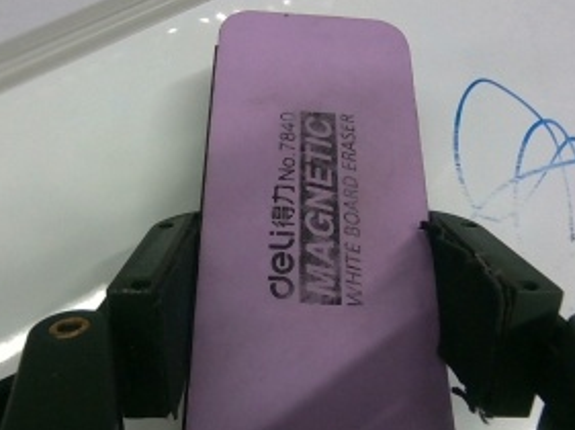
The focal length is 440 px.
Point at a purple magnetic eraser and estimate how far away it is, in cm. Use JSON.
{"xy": [320, 402], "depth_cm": 7.6}
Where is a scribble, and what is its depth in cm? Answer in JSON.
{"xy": [571, 162], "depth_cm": 13.7}
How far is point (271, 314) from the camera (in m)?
0.080
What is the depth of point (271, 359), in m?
0.077
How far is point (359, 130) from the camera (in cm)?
9.5
